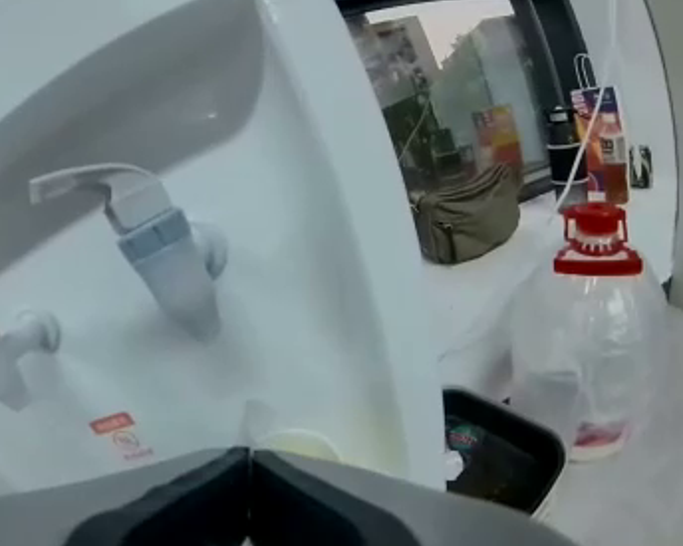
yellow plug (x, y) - no yellow plug in view
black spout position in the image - can't see any black spout
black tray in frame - 1
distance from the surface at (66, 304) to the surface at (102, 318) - 23 mm
